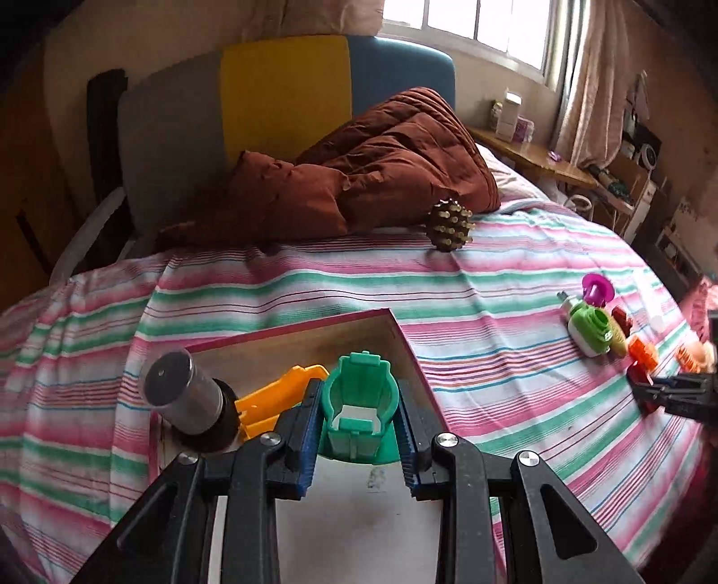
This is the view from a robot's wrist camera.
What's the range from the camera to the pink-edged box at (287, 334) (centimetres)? 19.9cm
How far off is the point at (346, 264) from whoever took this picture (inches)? 11.5in
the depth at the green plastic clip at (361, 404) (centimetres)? 12.3cm
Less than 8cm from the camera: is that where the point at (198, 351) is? No
